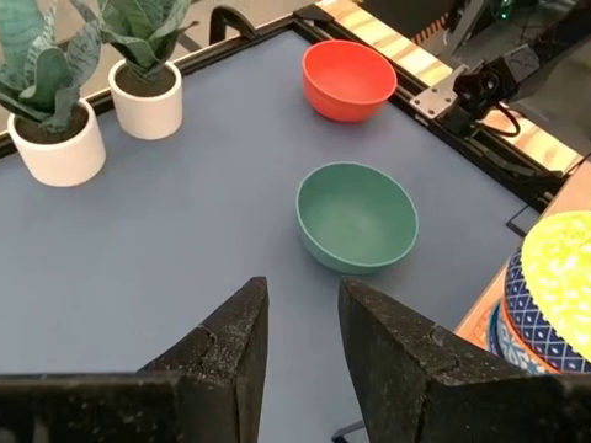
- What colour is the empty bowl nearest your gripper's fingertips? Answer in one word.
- Green
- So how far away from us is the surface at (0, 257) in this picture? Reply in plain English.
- The surface at (0, 257) sits about 42.7 cm away.
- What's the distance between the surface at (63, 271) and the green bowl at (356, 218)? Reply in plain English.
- Best guess: 37.1 cm.
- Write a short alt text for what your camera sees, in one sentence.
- A robot gripper reaches over a grey-blue table holding two empty bowls and two potted plants, with patterned dishes off to the right.
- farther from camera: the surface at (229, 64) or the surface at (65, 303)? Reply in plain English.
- That would be the surface at (229, 64).
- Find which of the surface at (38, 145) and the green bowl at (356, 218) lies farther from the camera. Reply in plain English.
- The green bowl at (356, 218) is more distant.
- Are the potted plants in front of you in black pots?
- No, the plants are in white pots.
